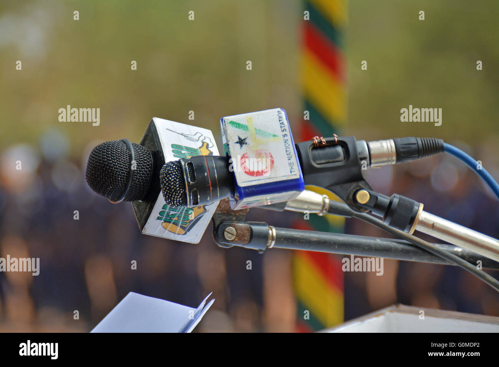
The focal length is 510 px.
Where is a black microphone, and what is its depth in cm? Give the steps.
Location: (311, 162)
Endpoints: (161, 187), (443, 144)
Apparent size = sqrt((443 - 161)**2 + (187 - 144)**2) = 285 px
Real size ~ 20.5 cm
Depth = focal length * real size / apparent size = 510 * 20.5 / 285 = 36.7 cm
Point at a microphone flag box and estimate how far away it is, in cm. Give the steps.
Location: (156, 206)
Endpoints: (172, 239), (177, 122)
Apparent size = sqrt((177 - 172)**2 + (239 - 122)**2) = 117 px
Real size ~ 10.2 cm
Depth = focal length * real size / apparent size = 510 * 10.2 / 117 = 44.5 cm
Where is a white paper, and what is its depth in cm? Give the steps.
Location: (151, 316)
Endpoints: (91, 331), (205, 313)
Apparent size = sqrt((205 - 91)**2 + (331 - 313)**2) = 115 px
Real size ~ 11.0 cm
Depth = focal length * real size / apparent size = 510 * 11.0 / 115 = 48.8 cm
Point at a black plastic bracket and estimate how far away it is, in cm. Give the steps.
Location: (334, 169)
Endpoints: (301, 142), (367, 209)
Apparent size = sqrt((367 - 301)**2 + (209 - 142)**2) = 94 px
Real size ~ 6.9 cm
Depth = focal length * real size / apparent size = 510 * 6.9 / 94 = 37.4 cm
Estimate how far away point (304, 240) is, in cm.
45.1
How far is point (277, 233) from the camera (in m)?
0.452
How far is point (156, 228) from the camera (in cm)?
44.2
